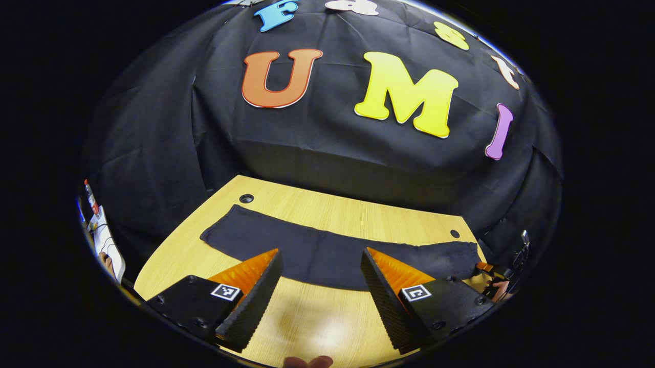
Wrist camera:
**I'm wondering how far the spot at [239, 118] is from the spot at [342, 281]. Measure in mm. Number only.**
691

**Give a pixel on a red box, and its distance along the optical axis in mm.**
Can't see any red box.

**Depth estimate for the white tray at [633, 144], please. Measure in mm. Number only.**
Can't see any white tray.

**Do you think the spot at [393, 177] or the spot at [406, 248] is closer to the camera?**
spot at [406, 248]

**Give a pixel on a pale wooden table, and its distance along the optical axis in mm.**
[327, 207], 564 mm

